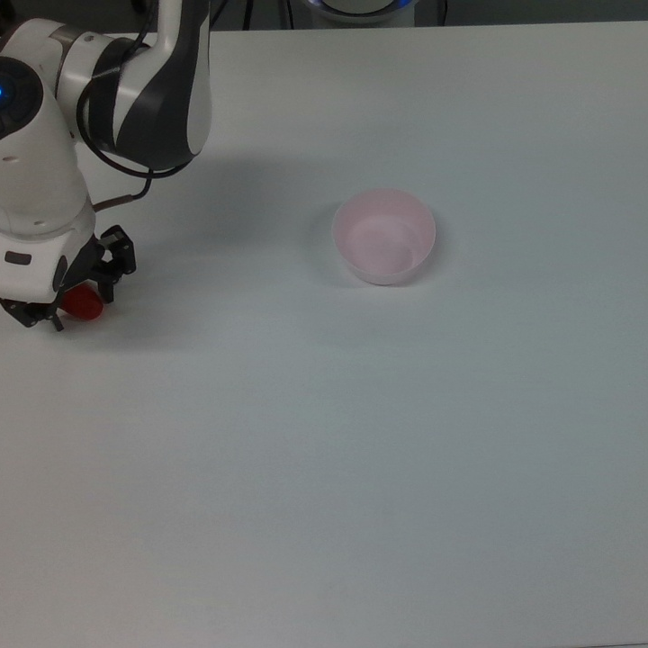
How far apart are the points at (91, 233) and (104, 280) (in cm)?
12.3
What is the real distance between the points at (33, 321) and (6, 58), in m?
0.317
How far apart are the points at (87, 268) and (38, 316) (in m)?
0.109
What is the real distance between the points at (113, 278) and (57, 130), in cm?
28.3
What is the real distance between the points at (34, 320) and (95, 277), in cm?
7.7
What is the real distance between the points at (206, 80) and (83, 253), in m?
0.208
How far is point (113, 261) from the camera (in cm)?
88.1
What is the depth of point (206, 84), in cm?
69.8
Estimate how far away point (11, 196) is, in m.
0.635
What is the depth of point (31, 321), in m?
0.837
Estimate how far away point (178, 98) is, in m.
0.668
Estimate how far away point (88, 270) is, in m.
0.790
